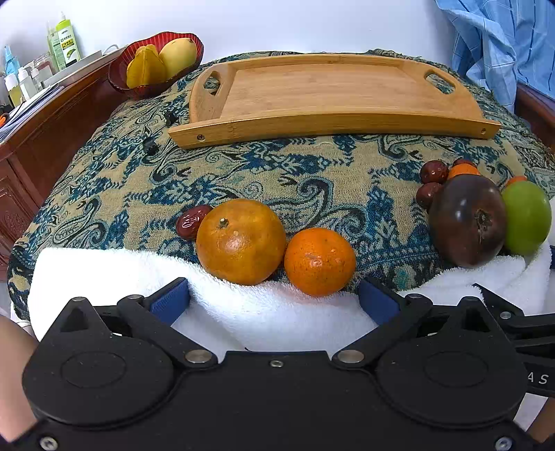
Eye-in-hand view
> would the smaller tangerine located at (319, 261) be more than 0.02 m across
yes
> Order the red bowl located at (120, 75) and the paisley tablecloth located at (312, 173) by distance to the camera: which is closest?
the paisley tablecloth
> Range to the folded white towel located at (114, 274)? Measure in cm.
15.0 cm
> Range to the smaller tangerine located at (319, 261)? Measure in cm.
13.5 cm
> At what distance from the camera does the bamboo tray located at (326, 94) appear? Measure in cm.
29.3 cm
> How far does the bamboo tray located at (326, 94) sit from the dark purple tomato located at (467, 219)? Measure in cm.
23.3 cm
